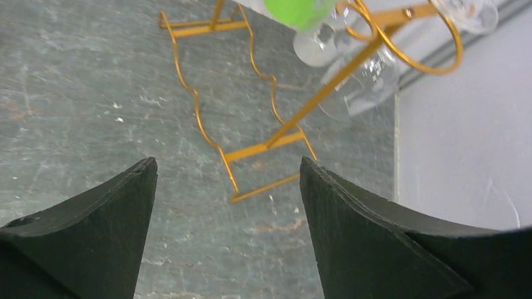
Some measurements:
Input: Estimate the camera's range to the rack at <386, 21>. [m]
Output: 0.224
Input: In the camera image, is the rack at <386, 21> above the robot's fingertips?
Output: yes
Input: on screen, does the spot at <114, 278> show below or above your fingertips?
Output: below
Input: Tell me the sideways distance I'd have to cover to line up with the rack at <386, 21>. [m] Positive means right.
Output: +0.115
